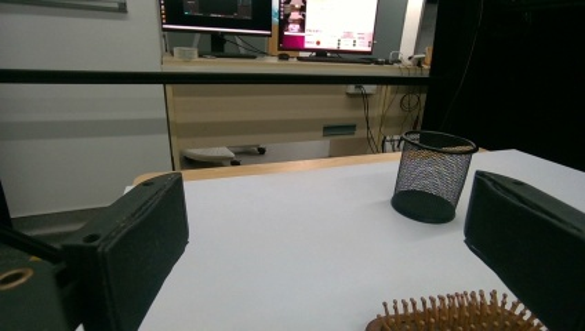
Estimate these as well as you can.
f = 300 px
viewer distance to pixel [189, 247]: 31.0 centimetres
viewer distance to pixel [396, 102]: 179.1 centimetres
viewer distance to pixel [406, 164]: 38.1 centimetres
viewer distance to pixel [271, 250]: 31.4 centimetres
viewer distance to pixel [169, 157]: 143.5 centimetres
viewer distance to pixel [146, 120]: 134.1 centimetres
